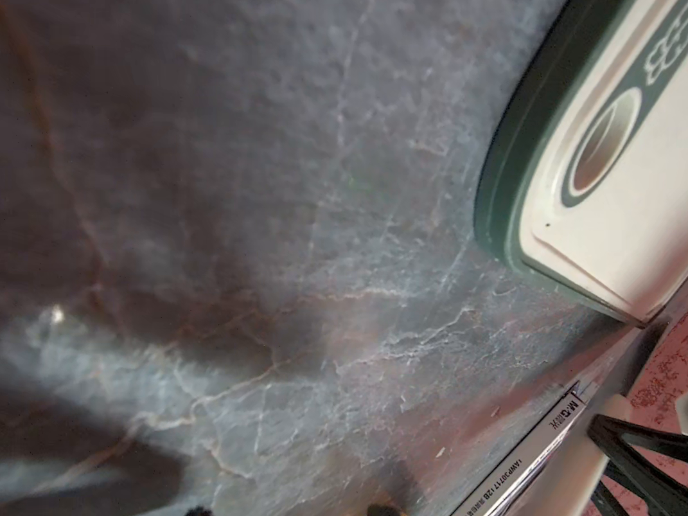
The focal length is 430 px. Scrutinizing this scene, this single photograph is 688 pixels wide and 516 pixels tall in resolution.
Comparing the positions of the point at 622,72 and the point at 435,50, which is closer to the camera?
the point at 435,50

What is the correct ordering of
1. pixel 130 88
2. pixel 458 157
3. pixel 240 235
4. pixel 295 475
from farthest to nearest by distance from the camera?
pixel 295 475 > pixel 458 157 > pixel 240 235 > pixel 130 88

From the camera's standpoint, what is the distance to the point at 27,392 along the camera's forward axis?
5.6 centimetres

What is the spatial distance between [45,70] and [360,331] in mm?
84

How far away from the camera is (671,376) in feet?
2.439

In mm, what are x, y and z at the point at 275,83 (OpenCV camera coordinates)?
(-10, -23, 61)

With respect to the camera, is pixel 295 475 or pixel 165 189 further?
pixel 295 475

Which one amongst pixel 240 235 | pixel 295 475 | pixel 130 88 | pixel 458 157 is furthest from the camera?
pixel 295 475

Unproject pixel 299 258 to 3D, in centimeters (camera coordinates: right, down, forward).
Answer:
(-0.9, 0.0, 8.1)

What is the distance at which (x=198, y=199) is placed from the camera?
6.1 centimetres

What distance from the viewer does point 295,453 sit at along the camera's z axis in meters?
0.119

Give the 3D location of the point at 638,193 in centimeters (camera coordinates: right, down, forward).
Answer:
(10.7, -2.2, 17.5)

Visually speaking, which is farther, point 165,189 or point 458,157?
point 458,157

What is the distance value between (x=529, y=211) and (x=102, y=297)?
0.100m

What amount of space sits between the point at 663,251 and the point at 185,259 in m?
0.289

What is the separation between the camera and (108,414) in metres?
0.068

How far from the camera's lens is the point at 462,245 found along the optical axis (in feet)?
0.404

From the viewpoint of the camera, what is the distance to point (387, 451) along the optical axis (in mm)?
167

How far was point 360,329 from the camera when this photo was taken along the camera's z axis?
109mm

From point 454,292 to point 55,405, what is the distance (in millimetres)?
107

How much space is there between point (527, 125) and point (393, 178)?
0.034 m

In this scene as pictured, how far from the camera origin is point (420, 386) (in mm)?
156

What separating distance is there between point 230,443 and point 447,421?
0.130 meters
